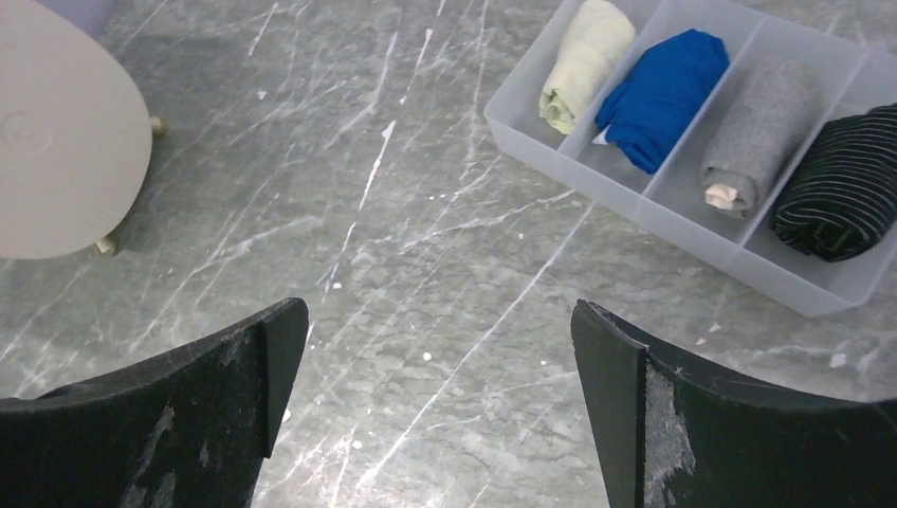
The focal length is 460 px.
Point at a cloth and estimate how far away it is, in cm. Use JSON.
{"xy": [599, 36], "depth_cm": 37.4}
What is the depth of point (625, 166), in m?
0.39
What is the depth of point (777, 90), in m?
0.33
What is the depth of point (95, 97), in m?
0.46
